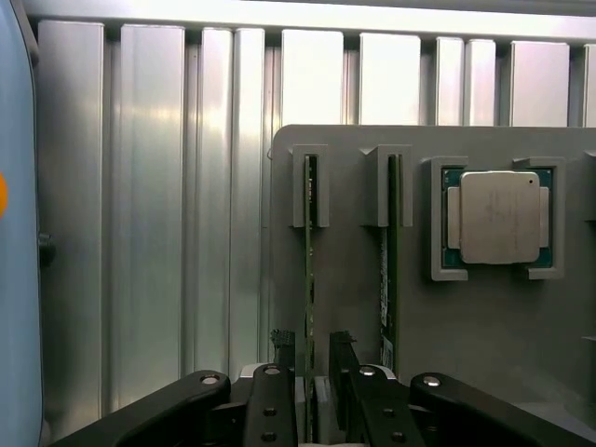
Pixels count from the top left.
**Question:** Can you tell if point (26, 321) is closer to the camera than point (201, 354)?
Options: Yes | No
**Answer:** Yes

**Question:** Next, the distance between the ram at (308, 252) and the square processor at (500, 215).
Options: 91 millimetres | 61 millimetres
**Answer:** 91 millimetres

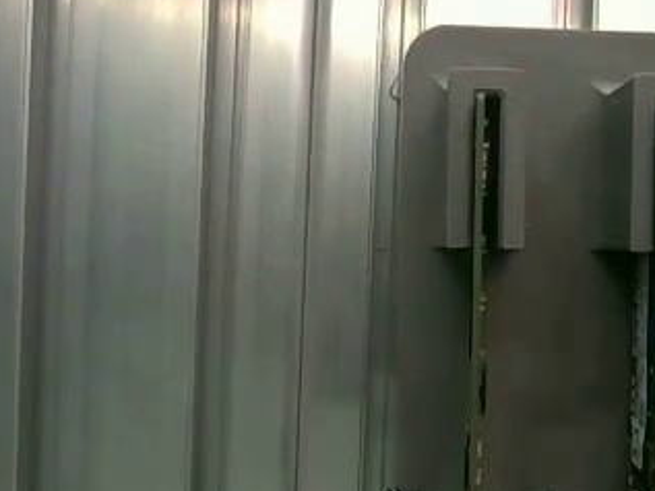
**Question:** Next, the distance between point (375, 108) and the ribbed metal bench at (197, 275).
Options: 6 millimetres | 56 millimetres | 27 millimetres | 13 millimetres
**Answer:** 56 millimetres

